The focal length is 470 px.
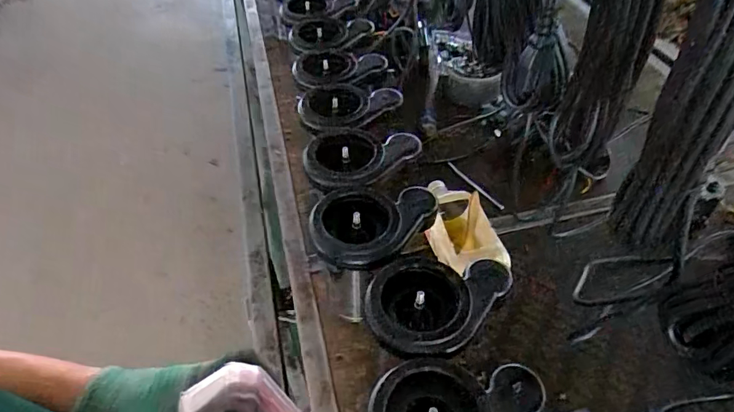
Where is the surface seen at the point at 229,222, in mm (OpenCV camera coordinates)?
(-526, 65, 1806)

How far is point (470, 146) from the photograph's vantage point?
98.7 centimetres

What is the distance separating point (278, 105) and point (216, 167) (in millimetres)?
949

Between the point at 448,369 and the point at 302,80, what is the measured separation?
587 mm

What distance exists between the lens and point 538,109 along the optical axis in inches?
22.64

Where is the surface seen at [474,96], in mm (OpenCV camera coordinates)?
(227, -231, 1009)

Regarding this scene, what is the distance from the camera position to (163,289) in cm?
183.7

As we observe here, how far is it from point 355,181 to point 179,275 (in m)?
1.386

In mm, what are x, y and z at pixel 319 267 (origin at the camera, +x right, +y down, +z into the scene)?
(-78, 101, 774)

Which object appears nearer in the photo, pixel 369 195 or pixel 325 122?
pixel 369 195

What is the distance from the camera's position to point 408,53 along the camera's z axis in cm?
114.3

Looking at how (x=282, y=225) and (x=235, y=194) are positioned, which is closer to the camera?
(x=282, y=225)

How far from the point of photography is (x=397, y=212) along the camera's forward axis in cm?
59.9

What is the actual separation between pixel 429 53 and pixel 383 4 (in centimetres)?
26.4

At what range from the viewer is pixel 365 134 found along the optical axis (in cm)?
73.6

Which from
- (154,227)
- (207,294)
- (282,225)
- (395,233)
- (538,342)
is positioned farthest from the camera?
(154,227)

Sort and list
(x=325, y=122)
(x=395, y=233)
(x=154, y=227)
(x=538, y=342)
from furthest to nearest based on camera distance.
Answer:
(x=154, y=227) > (x=325, y=122) > (x=538, y=342) > (x=395, y=233)

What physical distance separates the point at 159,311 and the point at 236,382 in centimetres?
169.3

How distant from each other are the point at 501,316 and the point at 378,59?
49.5 cm

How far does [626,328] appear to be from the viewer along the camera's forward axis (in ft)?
2.208

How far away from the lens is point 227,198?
1.800 metres

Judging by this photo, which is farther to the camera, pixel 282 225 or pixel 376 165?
pixel 282 225

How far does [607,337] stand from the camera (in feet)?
2.193
